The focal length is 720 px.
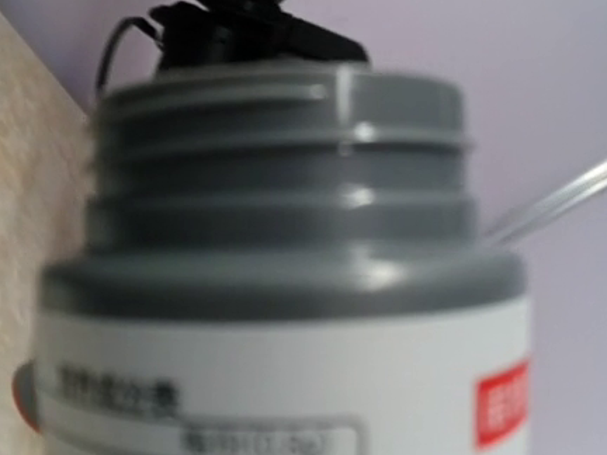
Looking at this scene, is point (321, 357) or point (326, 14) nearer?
point (321, 357)

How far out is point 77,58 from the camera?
0.786 m

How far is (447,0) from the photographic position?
82.6cm

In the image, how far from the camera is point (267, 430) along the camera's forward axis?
0.064m

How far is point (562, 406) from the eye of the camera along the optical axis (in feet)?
2.667

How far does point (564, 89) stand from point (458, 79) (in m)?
0.160

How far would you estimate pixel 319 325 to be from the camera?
0.230 ft

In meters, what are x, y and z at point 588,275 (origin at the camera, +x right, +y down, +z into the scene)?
(0.379, 0.067, 0.924)

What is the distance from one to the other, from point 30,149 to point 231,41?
283 mm

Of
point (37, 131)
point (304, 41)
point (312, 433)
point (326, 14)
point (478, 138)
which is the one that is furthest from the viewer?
point (478, 138)

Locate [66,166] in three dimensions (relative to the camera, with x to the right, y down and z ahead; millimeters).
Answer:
(-228, -58, 667)

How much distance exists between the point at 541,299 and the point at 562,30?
0.355m

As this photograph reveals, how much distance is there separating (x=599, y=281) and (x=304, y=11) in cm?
51.4

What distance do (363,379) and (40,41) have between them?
2.604ft

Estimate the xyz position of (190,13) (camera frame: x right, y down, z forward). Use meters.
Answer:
(-0.068, -0.130, 0.419)

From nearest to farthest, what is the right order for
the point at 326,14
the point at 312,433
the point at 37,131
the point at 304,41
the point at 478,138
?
the point at 312,433, the point at 304,41, the point at 37,131, the point at 326,14, the point at 478,138

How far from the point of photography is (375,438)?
65 millimetres

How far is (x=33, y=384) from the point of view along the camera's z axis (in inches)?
16.81

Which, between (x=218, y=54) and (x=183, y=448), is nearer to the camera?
(x=183, y=448)

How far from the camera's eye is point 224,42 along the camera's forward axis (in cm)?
41.4

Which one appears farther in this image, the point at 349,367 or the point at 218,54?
the point at 218,54

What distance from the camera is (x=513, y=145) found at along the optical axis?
3.181 ft

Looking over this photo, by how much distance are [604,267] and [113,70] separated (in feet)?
2.218
